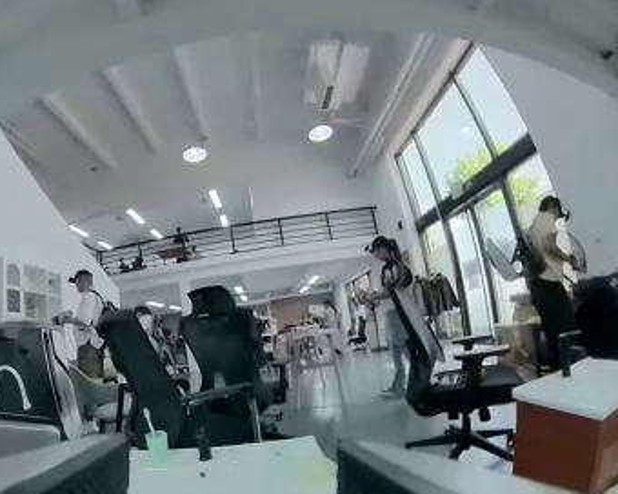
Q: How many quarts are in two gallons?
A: There are 8 quarts in two gallons.
Q: So how far is the spot at pixel <6, 307> from the white table at <226, 487> in m?
A: Around 2.85 metres.
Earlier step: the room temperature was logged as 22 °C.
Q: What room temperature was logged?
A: The logged room temperature was 22 °C.
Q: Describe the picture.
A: Several people stand in a bright, high-ceilinged room with black swivel chairs, white-topped tables, tall windows and a railed upper level.
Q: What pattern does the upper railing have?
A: The railing has dark horizontal bars crossed by upright posts.
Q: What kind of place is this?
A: An open office or workshop space
